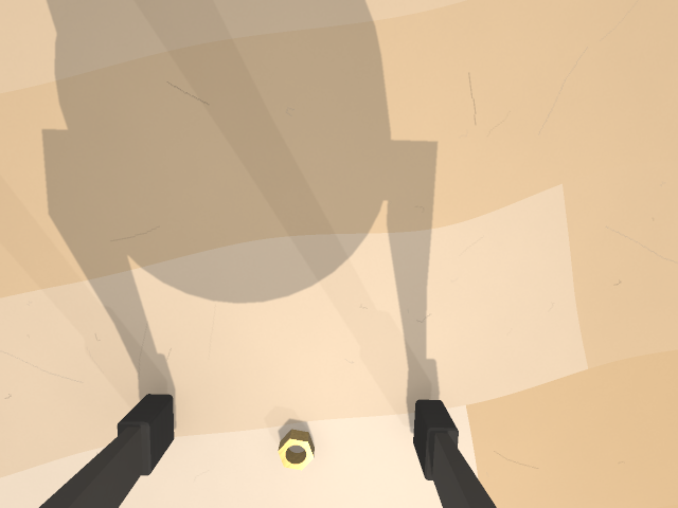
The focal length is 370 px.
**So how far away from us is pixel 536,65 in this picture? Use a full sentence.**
From the look of it, pixel 536,65 is 0.103 m from the camera.

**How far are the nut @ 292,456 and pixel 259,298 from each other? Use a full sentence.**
The straight-line distance between the nut @ 292,456 and pixel 259,298 is 0.051 m.

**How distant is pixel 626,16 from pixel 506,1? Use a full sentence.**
In the real scene, pixel 506,1 and pixel 626,16 are separated by 0.033 m, point to point.

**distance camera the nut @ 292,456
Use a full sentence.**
Relative to the camera, the nut @ 292,456 sits at a depth of 0.117 m.

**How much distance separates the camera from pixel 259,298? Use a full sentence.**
The z-distance from the camera to pixel 259,298 is 0.111 m.

